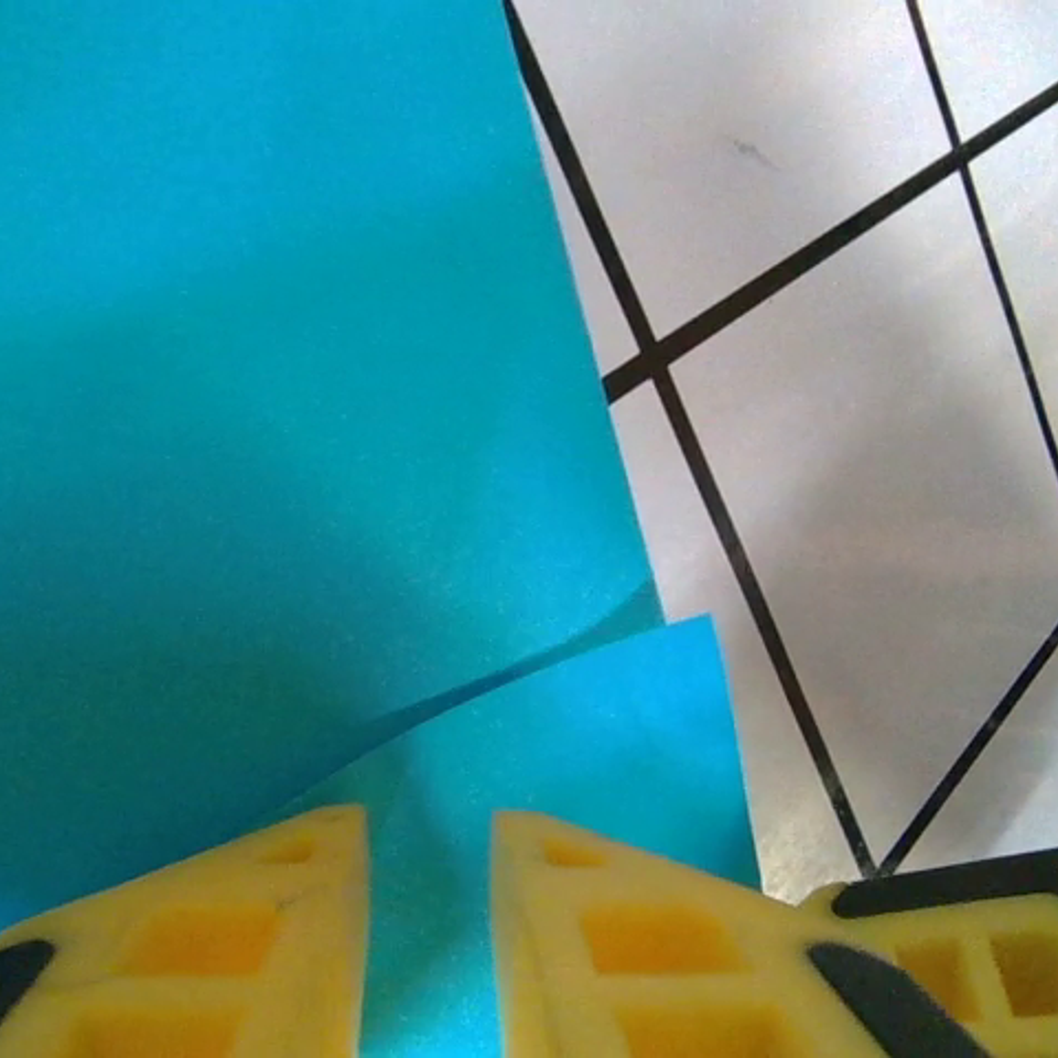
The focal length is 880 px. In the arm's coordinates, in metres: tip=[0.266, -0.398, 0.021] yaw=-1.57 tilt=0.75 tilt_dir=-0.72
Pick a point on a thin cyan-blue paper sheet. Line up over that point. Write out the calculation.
Thin cyan-blue paper sheet: pixel (164, 452)
Where the gripper would land: (386, 833)
Gap right in the picture ≈ -0.026 m
Gap up in the picture ≈ 0.042 m
Picture right, in the arm's axes = (cos(yaw), sin(yaw)) = (cos(-1.57), sin(-1.57)) = (0.001, -1.000)
Picture up, in the arm's axes = (-sin(yaw), cos(yaw)) = (1.000, 0.001)
Move = gap right × picture right + gap up × picture up = -0.026 × (0.001, -1.000) + 0.042 × (1.000, 0.001) = (0.042, 0.026) m
New position = tip + move = (0.266, -0.398) + (0.042, 0.026) = (0.308, -0.372) m
Length of the move = √(0.042² + 0.026²) = 0.049 m
Already lined up (within 0.02 m)? 0.049 ≥ 0.02, so no
